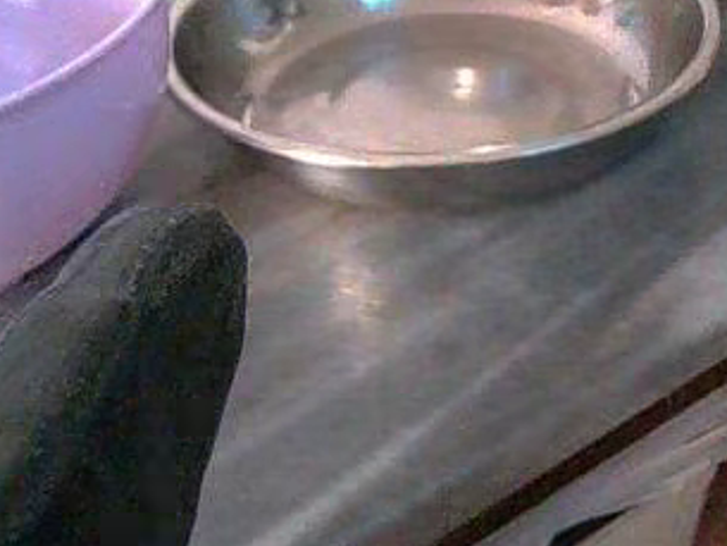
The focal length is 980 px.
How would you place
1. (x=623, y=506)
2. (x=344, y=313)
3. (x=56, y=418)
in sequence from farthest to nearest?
(x=623, y=506)
(x=344, y=313)
(x=56, y=418)

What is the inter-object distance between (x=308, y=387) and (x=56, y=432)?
14.5cm

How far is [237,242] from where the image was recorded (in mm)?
102

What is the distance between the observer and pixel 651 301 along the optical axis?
0.218 m

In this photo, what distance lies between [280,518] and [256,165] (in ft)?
0.382

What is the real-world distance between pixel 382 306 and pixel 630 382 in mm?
60

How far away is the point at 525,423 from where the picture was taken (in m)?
0.199

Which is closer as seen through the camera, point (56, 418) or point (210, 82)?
point (56, 418)

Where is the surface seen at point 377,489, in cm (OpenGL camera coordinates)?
(0.3, -4.2, -19.0)

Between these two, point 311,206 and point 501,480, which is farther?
point 311,206

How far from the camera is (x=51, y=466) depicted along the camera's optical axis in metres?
0.065

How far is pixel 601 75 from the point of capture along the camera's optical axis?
0.951 feet

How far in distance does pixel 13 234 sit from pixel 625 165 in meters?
0.154

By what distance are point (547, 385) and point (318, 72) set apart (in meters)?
0.141

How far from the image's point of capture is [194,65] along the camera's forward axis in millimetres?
281

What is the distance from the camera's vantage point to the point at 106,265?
8.2cm

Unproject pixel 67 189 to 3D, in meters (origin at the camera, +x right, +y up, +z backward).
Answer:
(-0.062, 0.018, -0.214)

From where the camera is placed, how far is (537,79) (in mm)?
294

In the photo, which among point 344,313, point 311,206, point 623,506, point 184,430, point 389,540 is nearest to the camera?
point 184,430

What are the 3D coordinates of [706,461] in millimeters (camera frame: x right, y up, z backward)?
(282, -155, -771)

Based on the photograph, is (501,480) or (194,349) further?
(501,480)

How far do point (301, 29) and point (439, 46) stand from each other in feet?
0.148

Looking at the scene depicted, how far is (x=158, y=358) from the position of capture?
0.263 ft
